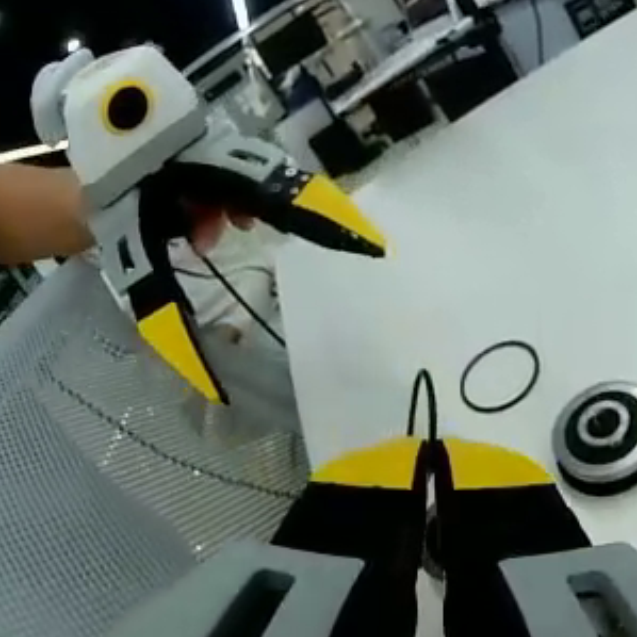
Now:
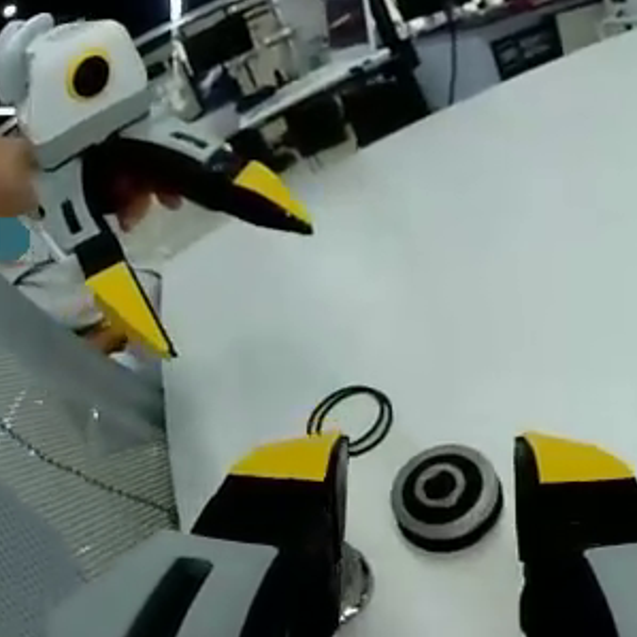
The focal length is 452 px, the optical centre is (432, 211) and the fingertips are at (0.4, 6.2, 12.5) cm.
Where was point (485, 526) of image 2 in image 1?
out of view
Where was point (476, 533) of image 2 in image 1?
out of view
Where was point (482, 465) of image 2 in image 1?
out of view
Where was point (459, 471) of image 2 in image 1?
[622, 407]
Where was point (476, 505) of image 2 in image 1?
out of view
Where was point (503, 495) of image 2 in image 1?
out of view
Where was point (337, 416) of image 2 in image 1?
[482, 372]
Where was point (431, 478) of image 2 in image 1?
[594, 416]
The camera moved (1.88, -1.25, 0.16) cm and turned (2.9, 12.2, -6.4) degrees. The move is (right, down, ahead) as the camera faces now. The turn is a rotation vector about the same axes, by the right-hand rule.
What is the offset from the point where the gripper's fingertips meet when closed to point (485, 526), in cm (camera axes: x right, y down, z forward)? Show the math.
Match in image 1: out of view, so can't triangulate
Estimated depth: about 13.4 cm
Right of the camera: about 1.9 cm
Down from the camera: about 11.4 cm
Offset = (right, down, depth) - fingertips = (1.9, 11.4, 13.4) - (0.4, 6.2, 12.5) = (1.5, 5.2, 0.9) cm
If I closed now, would that point be between the fingertips? no
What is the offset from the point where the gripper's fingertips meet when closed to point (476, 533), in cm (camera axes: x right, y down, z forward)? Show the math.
Match in image 1: out of view, so can't triangulate
Estimated depth: about 13.3 cm
Right of the camera: about 1.6 cm
Down from the camera: about 11.7 cm
Offset = (right, down, depth) - fingertips = (1.6, 11.7, 13.3) - (0.4, 6.2, 12.5) = (1.2, 5.5, 0.8) cm
If I closed now, would that point be between the fingertips? no
